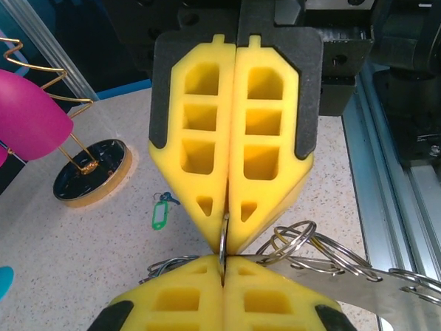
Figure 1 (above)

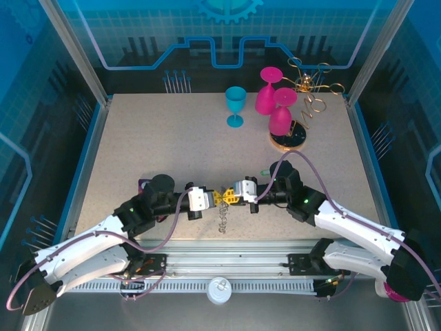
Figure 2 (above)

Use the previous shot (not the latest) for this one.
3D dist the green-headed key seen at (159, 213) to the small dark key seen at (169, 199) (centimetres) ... 2.7
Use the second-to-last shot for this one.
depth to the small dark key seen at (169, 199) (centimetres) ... 43.5
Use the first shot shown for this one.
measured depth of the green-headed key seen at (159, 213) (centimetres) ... 42.1
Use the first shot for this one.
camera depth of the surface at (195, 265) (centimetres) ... 8.2
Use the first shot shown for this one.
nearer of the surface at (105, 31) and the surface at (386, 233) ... surface at (386, 233)
